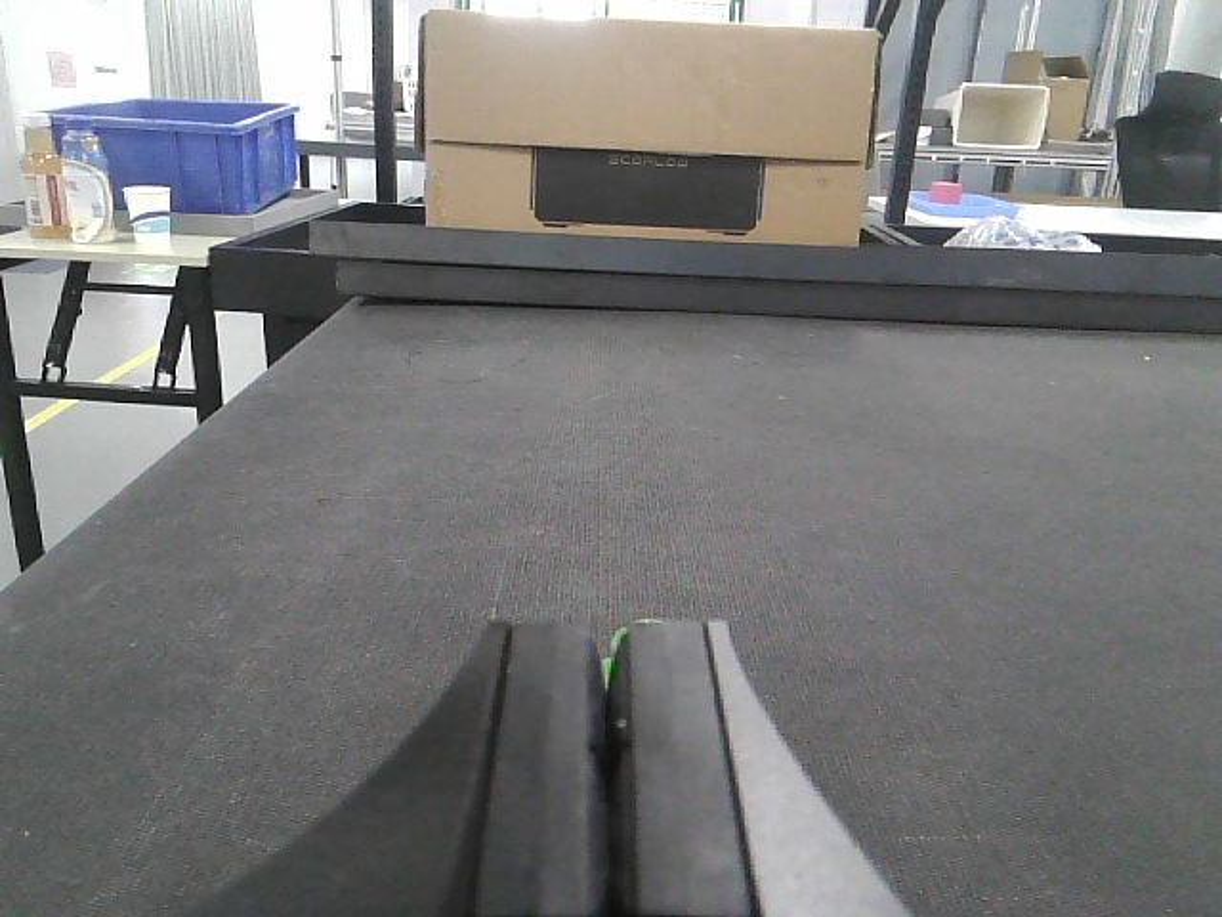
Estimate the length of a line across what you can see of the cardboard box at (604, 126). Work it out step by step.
True size ≈ 47.9 cm
Endpoints: (419, 119), (869, 138)
Size in pixels = sqrt((869 - 419)^2 + (138 - 119)^2) = 450 px
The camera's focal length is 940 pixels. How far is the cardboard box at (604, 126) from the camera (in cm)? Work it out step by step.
Depth = focal length * true size / size in pixels = 940 * 47.9 / 450 = 100.1 cm
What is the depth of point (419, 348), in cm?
86.0
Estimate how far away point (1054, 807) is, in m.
0.32
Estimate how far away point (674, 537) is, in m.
0.51
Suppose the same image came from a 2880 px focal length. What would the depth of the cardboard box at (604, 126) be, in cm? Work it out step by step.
Depth = focal length * true size / size in pixels = 2880 * 47.9 / 450 = 306.6 cm
